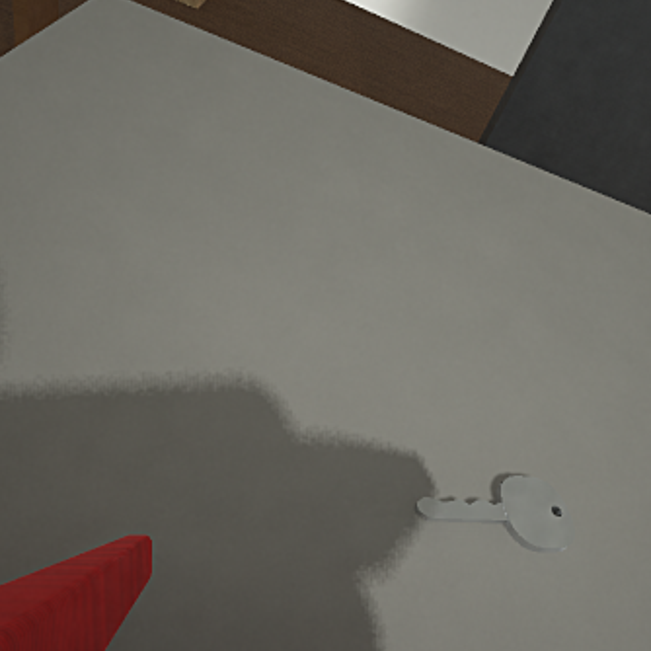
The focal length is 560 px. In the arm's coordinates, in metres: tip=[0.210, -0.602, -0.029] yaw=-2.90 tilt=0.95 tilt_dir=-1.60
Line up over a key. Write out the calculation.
Key: at (515, 511)
Spot straight below the gripper: (350, 623)
Offset right in the picture ≈ 0.053 m
Offset up in the picture ≈ 0.039 m
Picture right, in the arm's axes = (cos(yaw), sin(yaw)) = (cos(-2.90), sin(-2.90)) = (-0.971, -0.239)
Picture up, in the arm's axes = (-sin(yaw), cos(yaw)) = (0.239, -0.971)
Move = offset right * picture right + offset up * picture up = 0.053 * (-0.971, -0.239) + 0.039 * (0.239, -0.971) = (-0.042, -0.051) m
New position = tip + move = (0.210, -0.602) + (-0.042, -0.051) = (0.168, -0.653) m
Length of the move = sqrt((-0.042)^2 + (-0.051)^2) = 0.066 m
Lined up already (within 0.02 m)? 0.066 >= 0.02, so no
